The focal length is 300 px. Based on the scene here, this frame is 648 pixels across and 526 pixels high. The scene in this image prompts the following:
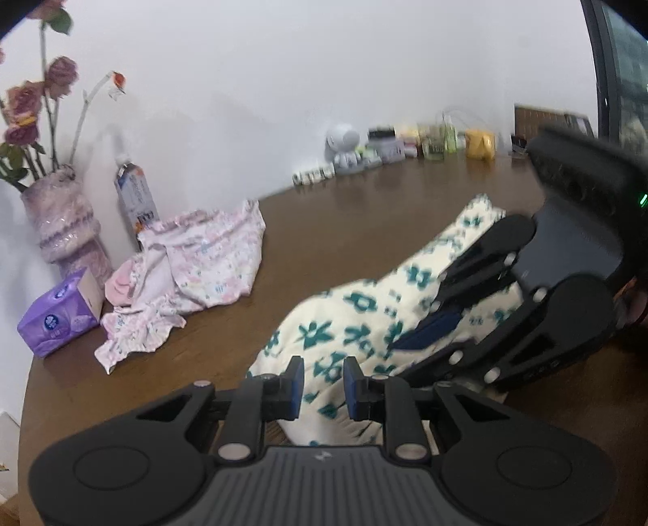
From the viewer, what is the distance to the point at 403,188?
573 millimetres

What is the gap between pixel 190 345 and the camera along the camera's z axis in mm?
281

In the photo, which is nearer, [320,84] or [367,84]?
[320,84]

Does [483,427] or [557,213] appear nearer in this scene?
[483,427]

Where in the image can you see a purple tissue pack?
[61, 316]

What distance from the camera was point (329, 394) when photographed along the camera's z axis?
17.5 centimetres

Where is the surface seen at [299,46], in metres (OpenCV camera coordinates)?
(-0.063, -0.627, 0.573)

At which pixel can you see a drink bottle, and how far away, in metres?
[136, 194], 0.456 metres

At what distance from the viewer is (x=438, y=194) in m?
0.518

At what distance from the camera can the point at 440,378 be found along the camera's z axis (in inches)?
6.61

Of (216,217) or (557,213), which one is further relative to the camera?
(216,217)

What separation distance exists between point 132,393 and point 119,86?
1.576 ft

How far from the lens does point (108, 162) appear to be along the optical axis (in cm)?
44.9

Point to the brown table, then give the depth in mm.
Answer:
(344,226), 453 mm

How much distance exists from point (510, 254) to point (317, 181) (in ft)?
2.026

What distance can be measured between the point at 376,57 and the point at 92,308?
968 mm

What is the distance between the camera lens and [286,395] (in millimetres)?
108

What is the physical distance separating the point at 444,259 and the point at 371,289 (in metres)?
0.100

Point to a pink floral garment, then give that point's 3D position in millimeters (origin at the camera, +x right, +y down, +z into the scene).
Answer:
(203, 263), at (-162, -39, 381)

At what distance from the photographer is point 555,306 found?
127mm

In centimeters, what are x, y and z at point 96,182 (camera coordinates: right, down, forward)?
(-45.9, -22.2, 44.7)
